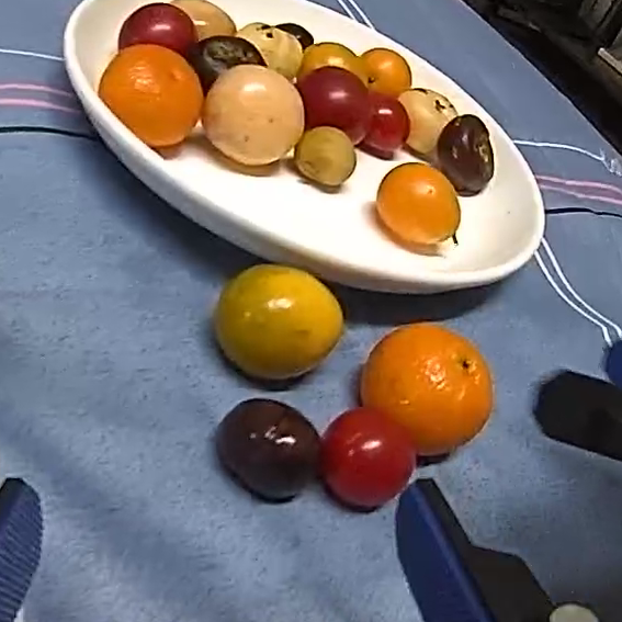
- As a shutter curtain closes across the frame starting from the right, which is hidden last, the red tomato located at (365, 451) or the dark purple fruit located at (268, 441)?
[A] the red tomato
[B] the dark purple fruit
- B
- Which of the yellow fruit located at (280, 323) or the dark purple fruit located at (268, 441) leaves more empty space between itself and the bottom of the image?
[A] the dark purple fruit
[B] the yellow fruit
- B
